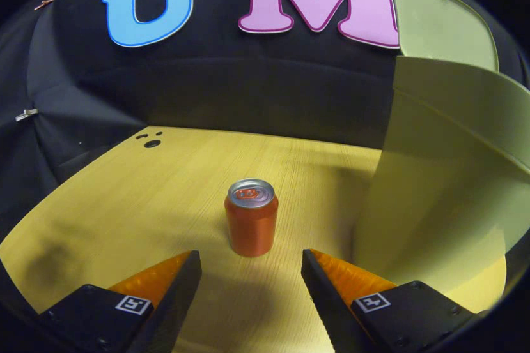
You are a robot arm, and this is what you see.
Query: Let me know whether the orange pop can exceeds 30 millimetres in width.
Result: Yep.
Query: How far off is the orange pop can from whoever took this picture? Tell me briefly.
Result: Somewhere near 218 millimetres.
